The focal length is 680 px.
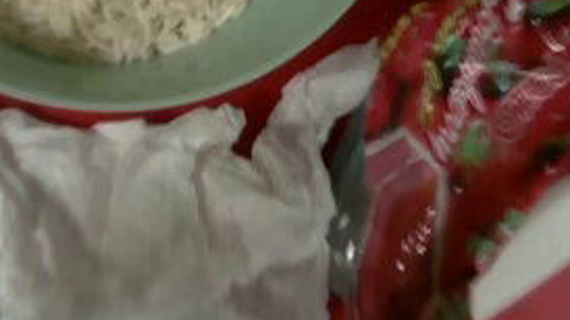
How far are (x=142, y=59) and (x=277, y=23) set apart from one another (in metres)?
0.03

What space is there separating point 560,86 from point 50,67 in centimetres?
12.2

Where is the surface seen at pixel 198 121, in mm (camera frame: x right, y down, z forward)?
(-20, -8, 150)

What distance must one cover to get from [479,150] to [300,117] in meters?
0.04

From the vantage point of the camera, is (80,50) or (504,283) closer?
(80,50)

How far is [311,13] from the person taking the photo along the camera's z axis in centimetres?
13.7

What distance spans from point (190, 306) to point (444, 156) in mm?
76

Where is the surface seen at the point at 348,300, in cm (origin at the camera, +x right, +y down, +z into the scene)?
(1.4, 3.2, 15.5)

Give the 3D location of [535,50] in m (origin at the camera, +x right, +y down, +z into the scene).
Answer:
(0.060, -0.027, 0.177)

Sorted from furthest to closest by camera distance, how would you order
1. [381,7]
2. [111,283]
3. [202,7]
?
[381,7] > [202,7] > [111,283]

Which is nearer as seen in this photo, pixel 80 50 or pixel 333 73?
pixel 80 50

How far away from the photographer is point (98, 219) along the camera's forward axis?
13.7cm

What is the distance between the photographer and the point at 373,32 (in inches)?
7.26

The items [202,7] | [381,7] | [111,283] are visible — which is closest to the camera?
[111,283]

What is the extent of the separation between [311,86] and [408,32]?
0.093 ft

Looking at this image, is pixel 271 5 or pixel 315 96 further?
pixel 315 96

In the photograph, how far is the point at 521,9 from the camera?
178 mm

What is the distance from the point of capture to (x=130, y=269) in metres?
0.14

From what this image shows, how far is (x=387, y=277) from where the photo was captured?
0.16 meters

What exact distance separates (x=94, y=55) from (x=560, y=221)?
0.13 meters

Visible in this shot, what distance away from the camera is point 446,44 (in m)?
0.18

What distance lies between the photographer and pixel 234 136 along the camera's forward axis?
0.15 metres

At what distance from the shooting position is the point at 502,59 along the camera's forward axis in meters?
0.18
